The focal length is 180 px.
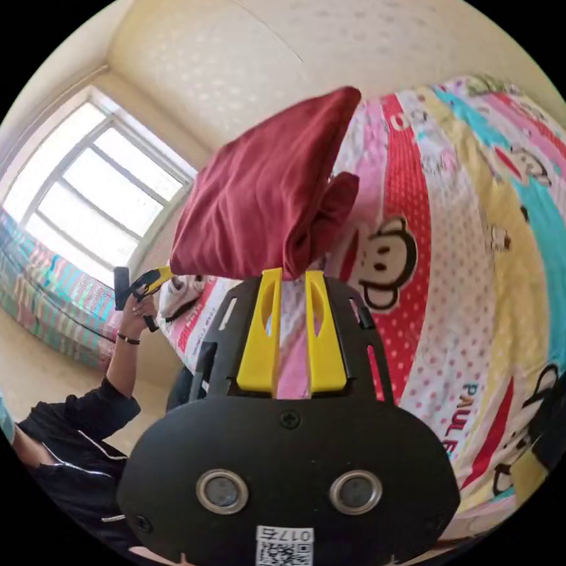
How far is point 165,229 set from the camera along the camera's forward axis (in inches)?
55.58

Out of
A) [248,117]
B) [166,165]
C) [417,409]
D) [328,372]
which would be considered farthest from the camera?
[166,165]

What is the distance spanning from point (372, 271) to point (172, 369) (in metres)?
1.949

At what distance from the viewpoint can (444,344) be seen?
179 millimetres

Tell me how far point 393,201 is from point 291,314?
1.135ft

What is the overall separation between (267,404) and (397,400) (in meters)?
0.233

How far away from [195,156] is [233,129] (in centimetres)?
50.3

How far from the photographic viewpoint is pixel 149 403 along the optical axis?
117.0cm

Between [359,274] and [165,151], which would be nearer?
[359,274]

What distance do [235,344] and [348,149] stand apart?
86.3 cm

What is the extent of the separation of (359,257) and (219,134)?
1927mm

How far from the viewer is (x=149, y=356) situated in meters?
1.364

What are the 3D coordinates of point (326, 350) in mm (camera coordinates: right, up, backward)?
(18, -28, -70)

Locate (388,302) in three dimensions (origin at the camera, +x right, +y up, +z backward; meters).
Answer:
(0.171, -0.032, -0.267)

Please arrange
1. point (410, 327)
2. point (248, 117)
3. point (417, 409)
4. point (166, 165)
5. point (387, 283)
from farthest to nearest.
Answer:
point (166, 165)
point (248, 117)
point (387, 283)
point (410, 327)
point (417, 409)

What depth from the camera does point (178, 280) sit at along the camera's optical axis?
681mm

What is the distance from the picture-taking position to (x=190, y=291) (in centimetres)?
72.4

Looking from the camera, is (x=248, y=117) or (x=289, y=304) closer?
(x=289, y=304)

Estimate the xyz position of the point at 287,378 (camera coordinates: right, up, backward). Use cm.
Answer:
(0.6, -16.7, -29.8)

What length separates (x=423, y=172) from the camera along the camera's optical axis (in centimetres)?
32.5

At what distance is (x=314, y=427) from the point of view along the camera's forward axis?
43mm

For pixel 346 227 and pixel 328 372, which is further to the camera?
pixel 346 227

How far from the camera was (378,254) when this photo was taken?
0.321 meters
